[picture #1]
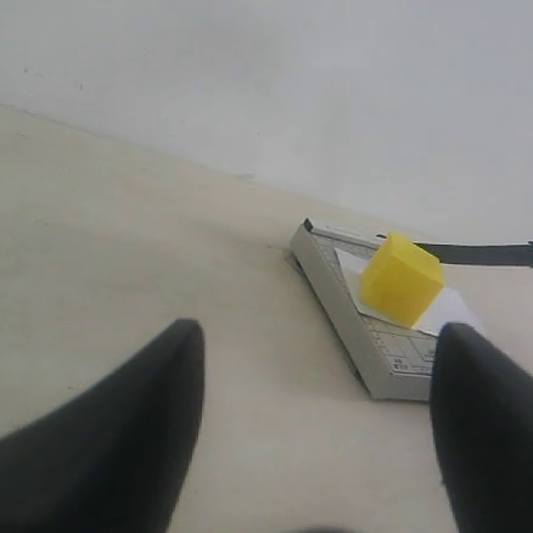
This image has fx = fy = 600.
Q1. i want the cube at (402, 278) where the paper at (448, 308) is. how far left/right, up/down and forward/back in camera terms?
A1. Right: 6.5 centimetres, down: 4.3 centimetres, forward: 10.6 centimetres.

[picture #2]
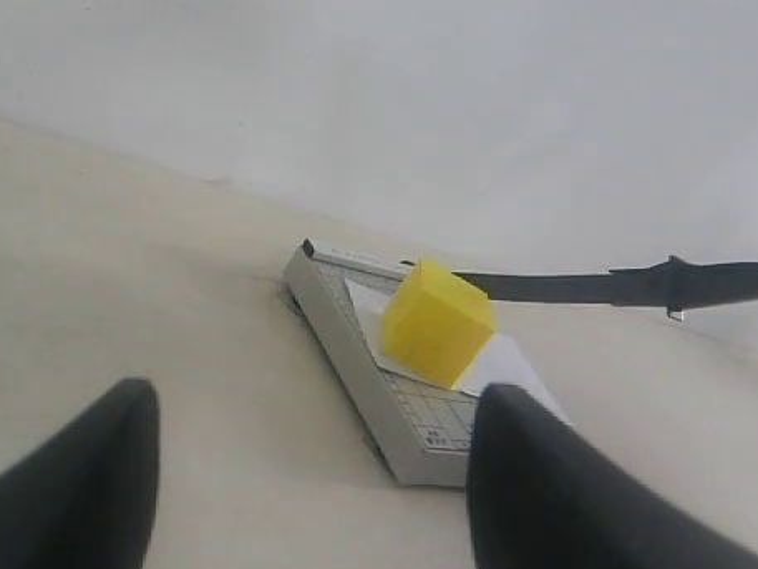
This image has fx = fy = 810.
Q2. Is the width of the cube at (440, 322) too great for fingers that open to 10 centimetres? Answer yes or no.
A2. No.

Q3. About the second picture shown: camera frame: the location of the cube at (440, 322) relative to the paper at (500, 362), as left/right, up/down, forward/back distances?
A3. Left: 6.4 centimetres, up: 4.2 centimetres, back: 10.6 centimetres.

